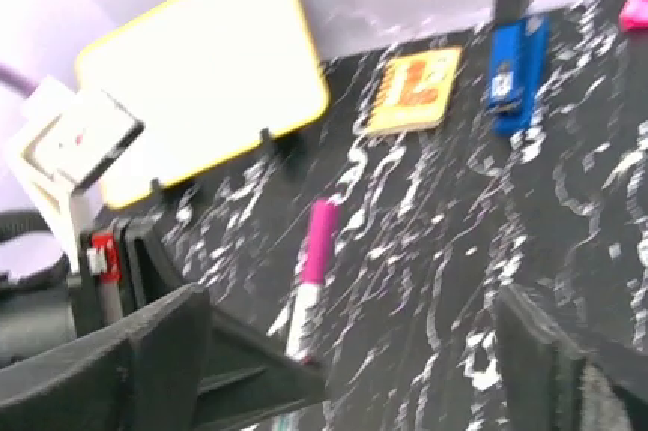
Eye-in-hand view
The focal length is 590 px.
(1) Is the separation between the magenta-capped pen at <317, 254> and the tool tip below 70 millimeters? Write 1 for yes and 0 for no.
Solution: 0
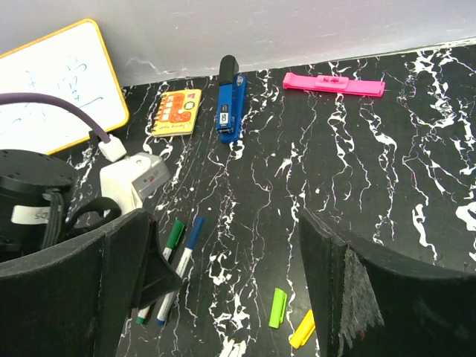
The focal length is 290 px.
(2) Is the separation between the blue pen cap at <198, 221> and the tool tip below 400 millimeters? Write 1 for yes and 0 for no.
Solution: 1
